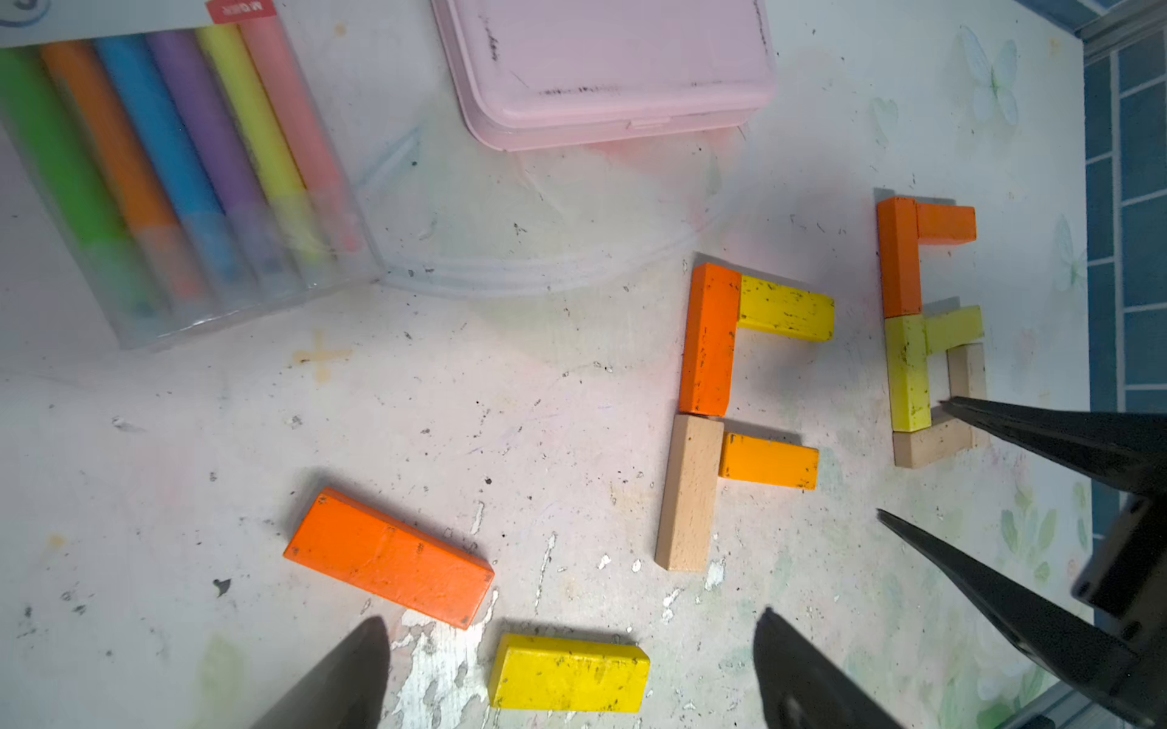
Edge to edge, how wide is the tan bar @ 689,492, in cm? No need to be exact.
3

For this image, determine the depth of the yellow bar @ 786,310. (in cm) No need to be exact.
28

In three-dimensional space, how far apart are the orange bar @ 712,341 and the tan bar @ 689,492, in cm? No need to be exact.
9

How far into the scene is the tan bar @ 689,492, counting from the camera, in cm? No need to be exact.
25

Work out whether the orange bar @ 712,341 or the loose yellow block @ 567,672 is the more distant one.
orange bar

